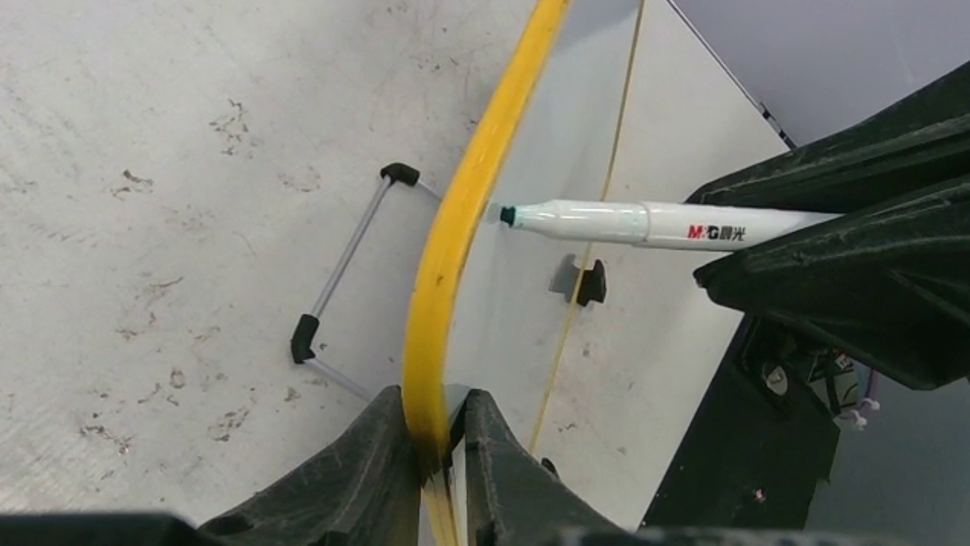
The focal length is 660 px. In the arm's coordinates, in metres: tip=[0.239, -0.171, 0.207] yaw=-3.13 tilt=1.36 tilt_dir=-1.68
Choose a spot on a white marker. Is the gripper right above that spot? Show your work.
White marker: pixel (629, 223)
Going straight down, the gripper lands at: (438, 401)
Error right in the image: about 0.022 m
Error up in the image: about 0.031 m
Image right, in the arm's axes = (cos(yaw), sin(yaw)) = (cos(-3.13), sin(-3.13)) = (-1.000, -0.012)
Image up, in the arm's axes = (-sin(yaw), cos(yaw)) = (0.012, -1.000)
Move = error right * image right + error up * image up = 0.022 * (-1.000, -0.012) + 0.031 * (0.012, -1.000) = (-0.022, -0.031) m
New position = tip + move = (0.239, -0.171) + (-0.022, -0.031) = (0.217, -0.202) m
Length of the move = sqrt((-0.022)^2 + (-0.031)^2) = 0.038 m
Lined up (within 0.02 m)? 0.038 >= 0.02, so no
